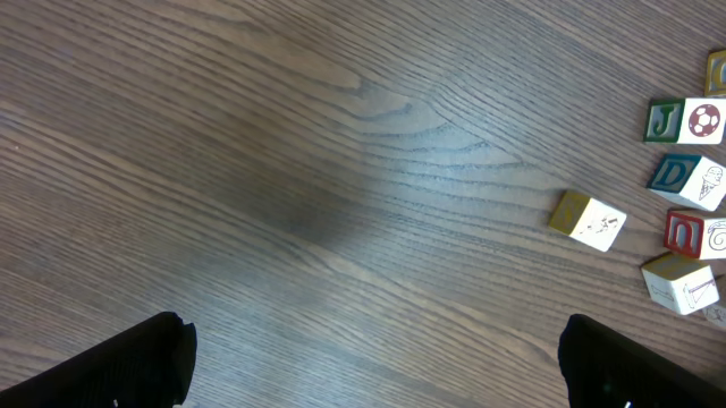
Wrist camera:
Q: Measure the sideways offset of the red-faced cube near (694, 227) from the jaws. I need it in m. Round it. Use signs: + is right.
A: 0.24
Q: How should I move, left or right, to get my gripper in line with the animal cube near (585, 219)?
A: right
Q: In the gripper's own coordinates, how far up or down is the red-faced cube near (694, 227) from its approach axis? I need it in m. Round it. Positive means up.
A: -0.06
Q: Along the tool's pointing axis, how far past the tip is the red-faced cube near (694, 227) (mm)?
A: 160
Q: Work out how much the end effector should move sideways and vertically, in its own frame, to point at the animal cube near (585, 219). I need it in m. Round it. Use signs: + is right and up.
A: [0.15, -0.05]
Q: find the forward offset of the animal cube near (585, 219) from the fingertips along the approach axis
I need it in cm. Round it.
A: 15
